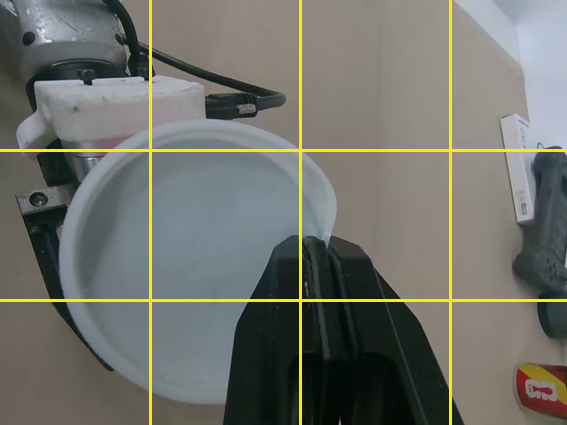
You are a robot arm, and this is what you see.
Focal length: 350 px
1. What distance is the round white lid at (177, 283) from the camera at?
around 9.9 cm
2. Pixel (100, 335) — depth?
around 8.4 cm
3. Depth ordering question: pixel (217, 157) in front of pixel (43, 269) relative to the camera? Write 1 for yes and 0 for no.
1
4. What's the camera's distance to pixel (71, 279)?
around 8.0 cm
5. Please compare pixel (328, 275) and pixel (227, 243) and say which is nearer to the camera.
pixel (328, 275)
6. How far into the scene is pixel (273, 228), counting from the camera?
around 10.4 cm
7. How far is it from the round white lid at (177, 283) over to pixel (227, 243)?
around 1.8 cm
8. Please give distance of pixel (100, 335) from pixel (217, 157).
around 5.3 cm
